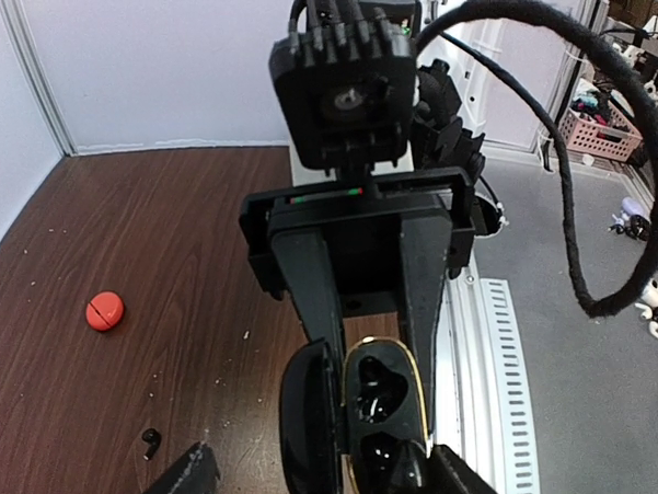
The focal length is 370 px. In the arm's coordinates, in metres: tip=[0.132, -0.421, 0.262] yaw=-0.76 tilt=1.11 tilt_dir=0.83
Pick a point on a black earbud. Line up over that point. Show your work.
Black earbud: at (150, 437)
Where the gripper would land: (321, 465)
Gap right in the image: about -0.176 m
Gap up in the image: about 0.055 m
Image right, in the arm's axes = (cos(yaw), sin(yaw)) = (cos(-0.76), sin(-0.76)) = (0.725, -0.689)
Image up, in the arm's axes = (-sin(yaw), cos(yaw)) = (0.689, 0.725)
Move = gap right * image right + gap up * image up = -0.176 * (0.725, -0.689) + 0.055 * (0.689, 0.725) = (-0.090, 0.161) m
Target = tip + move = (0.132, -0.421) + (-0.090, 0.161) = (0.042, -0.260) m
Distance to move = sqrt((-0.090)^2 + 0.161^2) = 0.184 m
Lined up to begin with (within 0.02 m)? 0.184 >= 0.02, so no
